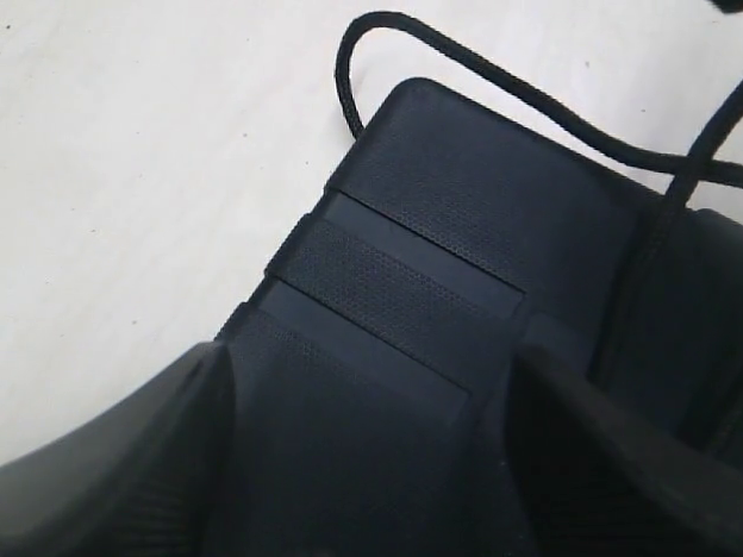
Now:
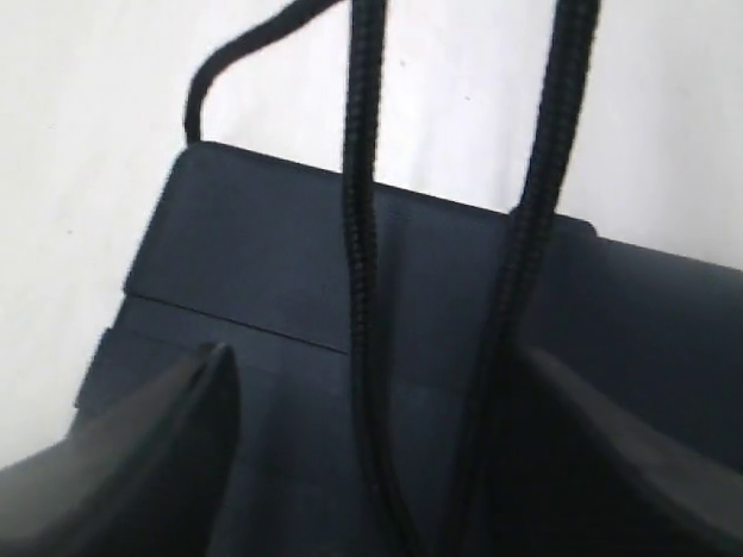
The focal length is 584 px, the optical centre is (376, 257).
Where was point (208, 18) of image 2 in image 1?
out of view
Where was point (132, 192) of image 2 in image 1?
[310, 115]
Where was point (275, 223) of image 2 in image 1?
[478, 164]
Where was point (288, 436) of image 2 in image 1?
[456, 351]
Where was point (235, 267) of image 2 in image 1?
[433, 192]
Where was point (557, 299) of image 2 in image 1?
[733, 301]
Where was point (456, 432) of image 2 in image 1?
[614, 392]
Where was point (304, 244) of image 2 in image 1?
[500, 189]
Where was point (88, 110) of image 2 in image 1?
[285, 32]
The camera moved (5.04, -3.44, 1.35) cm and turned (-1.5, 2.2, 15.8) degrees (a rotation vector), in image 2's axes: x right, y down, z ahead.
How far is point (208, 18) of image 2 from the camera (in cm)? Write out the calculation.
Match in image 1: out of view, so can't triangulate
Depth by eye ≈ 30.3 cm
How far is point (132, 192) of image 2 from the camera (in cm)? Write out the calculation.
Match in image 1: (310, 115)
Lens distortion: small
With the camera's turn undone = (310, 115) rotated by (1.5, -2.2, -15.8) degrees = (248, 125)
Shift in x = 248 − 132 = 116 px
Pixels from centre = 248 − 376 = -128 px
Depth = (focal length × move right − pixels from centre × move ahead) / shift = (584 × 5.04 − (-128) × 1.35) / 116 = (2943.36 − (-172.8)) / 116 = 3116.16 / 116 = 26.9 cm
